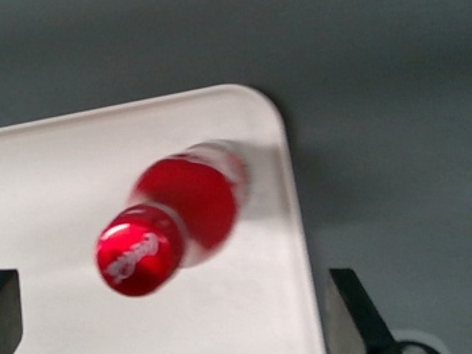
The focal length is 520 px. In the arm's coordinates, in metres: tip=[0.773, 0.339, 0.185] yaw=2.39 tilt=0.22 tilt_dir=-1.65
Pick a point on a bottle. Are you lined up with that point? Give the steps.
Bottle: pixel (186, 201)
Where the gripper would land: (204, 226)
Offset right in the picture ≈ -0.008 m
Offset up in the picture ≈ 0.012 m
Picture right, in the arm's axes = (cos(yaw), sin(yaw)) = (cos(2.39), sin(2.39)) = (-0.731, 0.683)
Picture up, in the arm's axes = (-sin(yaw), cos(yaw)) = (-0.683, -0.731)
Move = offset right × picture right + offset up × picture up = -0.008 × (-0.731, 0.683) + 0.012 × (-0.683, -0.731) = (-0.002, -0.014) m
Target = tip + move = (0.773, 0.339) + (-0.002, -0.014) = (0.771, 0.325) m
Length of the move = √((-0.002)² + (-0.014)²) = 0.014 m
Lined up (within 0.02 m)? 0.014 < 0.02, so yes
